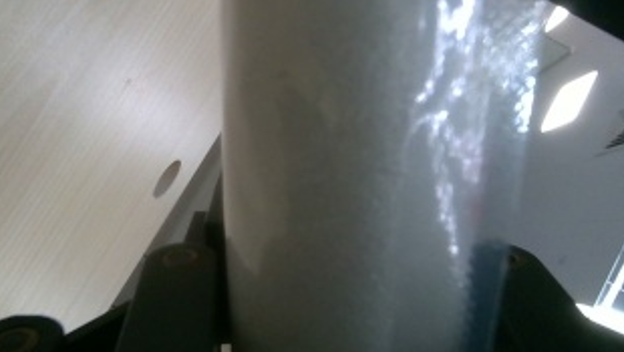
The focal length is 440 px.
What's the distance between the point at (x=129, y=39) and the point at (x=349, y=67) in centimeters?
=> about 26.4 cm
What's the distance between the point at (x=61, y=165) and the point at (x=560, y=202) in centimeters?
=> about 250.5 cm
What's the distance between the point at (x=79, y=149) and the point at (x=534, y=296) in centimeters?
=> about 29.2 cm
